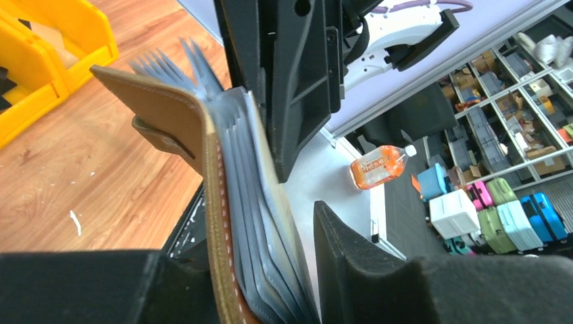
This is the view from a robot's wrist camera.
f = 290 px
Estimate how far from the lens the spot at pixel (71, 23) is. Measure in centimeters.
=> 44
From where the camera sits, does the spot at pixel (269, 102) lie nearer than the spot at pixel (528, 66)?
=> Yep
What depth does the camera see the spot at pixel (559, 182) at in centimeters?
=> 382
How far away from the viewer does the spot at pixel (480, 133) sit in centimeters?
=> 455
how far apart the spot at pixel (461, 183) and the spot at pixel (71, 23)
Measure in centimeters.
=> 463
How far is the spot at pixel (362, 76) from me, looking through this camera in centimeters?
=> 50
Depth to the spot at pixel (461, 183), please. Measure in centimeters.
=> 413
